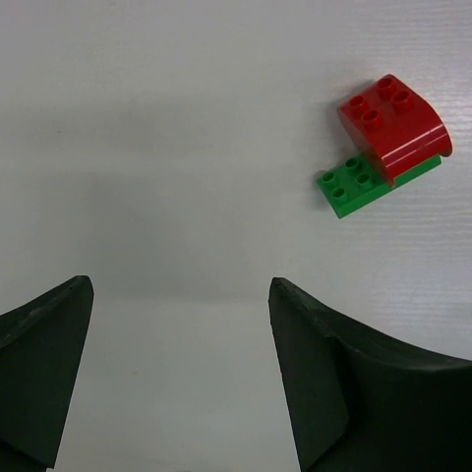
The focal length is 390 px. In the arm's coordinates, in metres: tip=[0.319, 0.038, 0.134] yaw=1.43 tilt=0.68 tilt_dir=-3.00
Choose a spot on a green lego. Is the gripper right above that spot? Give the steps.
Green lego: pixel (353, 184)
Spot straight below the gripper: (227, 221)
Gap right in the image ≈ 0.080 m
Gap up in the image ≈ 0.029 m
Image right, in the arm's axes = (cos(yaw), sin(yaw)) = (cos(1.43), sin(1.43)) = (0.140, 0.990)
Image up, in the arm's axes = (-sin(yaw), cos(yaw)) = (-0.990, 0.140)
Move = gap right × image right + gap up × image up = 0.080 × (0.140, 0.990) + 0.029 × (-0.990, 0.140) = (-0.018, 0.083) m
Target = tip + move = (0.319, 0.038) + (-0.018, 0.083) = (0.301, 0.121) m
Distance to move = √((-0.018)² + 0.083²) = 0.085 m
Lined up (within 0.02 m)? 0.085 ≥ 0.02, so no
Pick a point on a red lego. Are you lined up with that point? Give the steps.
Red lego: pixel (388, 120)
Spot straight below the gripper: (227, 221)
Gap right in the image ≈ 0.089 m
Gap up in the image ≈ 0.065 m
Image right, in the arm's axes = (cos(yaw), sin(yaw)) = (cos(1.43), sin(1.43)) = (0.140, 0.990)
Image up, in the arm's axes = (-sin(yaw), cos(yaw)) = (-0.990, 0.140)
Move = gap right × image right + gap up × image up = 0.089 × (0.140, 0.990) + 0.065 × (-0.990, 0.140) = (-0.052, 0.097) m
Target = tip + move = (0.319, 0.038) + (-0.052, 0.097) = (0.267, 0.135) m
Distance to move = √((-0.052)² + 0.097²) = 0.110 m
Lined up (within 0.02 m)? 0.110 ≥ 0.02, so no
